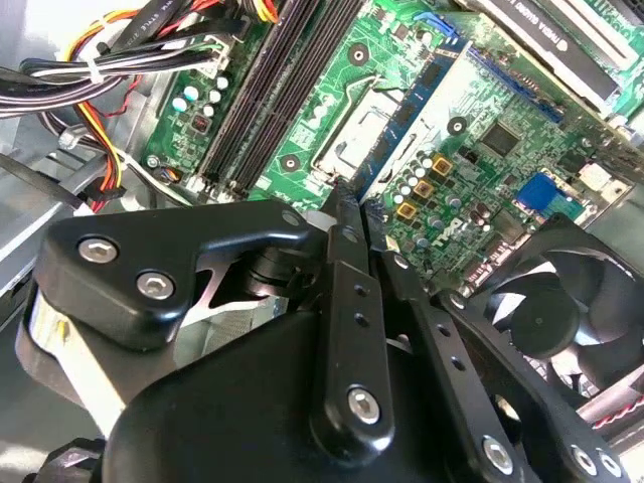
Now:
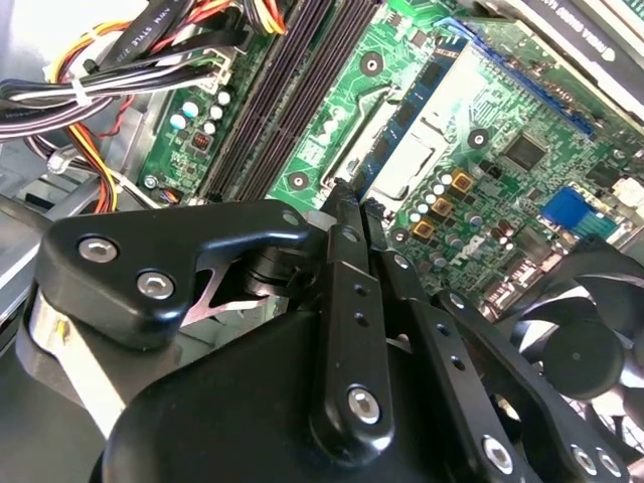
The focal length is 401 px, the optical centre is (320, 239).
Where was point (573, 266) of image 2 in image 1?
[541, 242]
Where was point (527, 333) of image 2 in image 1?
[500, 307]
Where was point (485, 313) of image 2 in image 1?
[465, 292]
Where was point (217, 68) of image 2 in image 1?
[217, 55]
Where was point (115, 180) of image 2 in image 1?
[120, 158]
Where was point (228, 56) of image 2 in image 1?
[227, 44]
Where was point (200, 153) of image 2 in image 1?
[200, 135]
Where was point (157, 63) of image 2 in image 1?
[163, 47]
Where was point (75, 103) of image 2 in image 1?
[89, 80]
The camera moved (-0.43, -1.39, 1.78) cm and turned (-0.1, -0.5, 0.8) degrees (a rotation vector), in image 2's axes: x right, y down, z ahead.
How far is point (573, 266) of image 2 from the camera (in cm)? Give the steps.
In image 1: (541, 242)
Lens distortion: small
Without the rotation = (541, 242) rotated by (0.1, 0.5, -0.8) degrees = (546, 238)
Disparity in y = 238 − 266 = -28 px
Pixels from centre = 238 − 239 = -1 px
Depth = (focal length × move down − pixels from centre × move ahead) ÷ disparity = (401 × (-1.39) − (-1) × 1.78) ÷ (-28) = (-557.39 − (-1.78)) ÷ (-28) = -555.61 ÷ (-28) = 19.8 cm
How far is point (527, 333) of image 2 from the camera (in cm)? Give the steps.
In image 1: (500, 307)
Lens distortion: small
Without the rotation = (500, 307) rotated by (0.1, 0.5, -0.8) degrees = (505, 304)
Disparity in y = 304 − 333 = -29 px
Pixels from centre = 304 − 239 = 65 px
Depth = (focal length × move down − pixels from centre × move ahead) ÷ disparity = (401 × (-1.39) − 65 × 1.78) ÷ (-29) = (-557.39 − 115.7) ÷ (-29) = -673.09 ÷ (-29) = 23.2 cm
